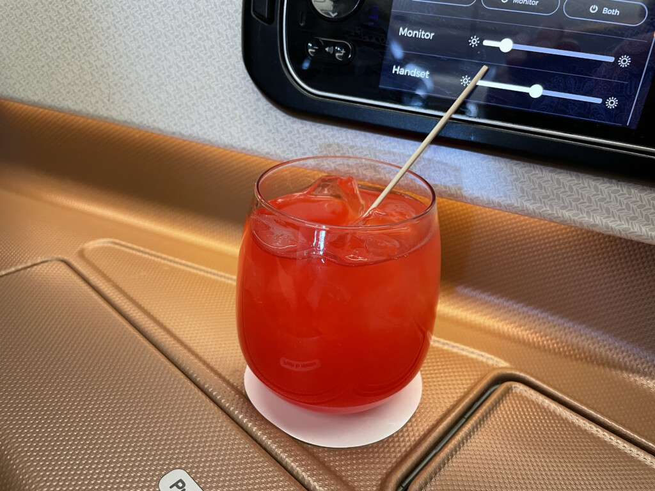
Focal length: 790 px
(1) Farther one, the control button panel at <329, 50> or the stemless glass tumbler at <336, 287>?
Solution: The control button panel is further.
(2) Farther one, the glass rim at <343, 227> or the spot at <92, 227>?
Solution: The spot at <92, 227> is further.
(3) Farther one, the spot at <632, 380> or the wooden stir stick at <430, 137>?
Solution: The spot at <632, 380> is further.
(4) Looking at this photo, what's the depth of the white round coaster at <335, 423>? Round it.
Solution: Close to 33 centimeters.
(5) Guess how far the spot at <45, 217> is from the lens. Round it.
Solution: The camera is 48 centimeters from the spot at <45, 217>.
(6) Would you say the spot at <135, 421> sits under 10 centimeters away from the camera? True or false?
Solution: false
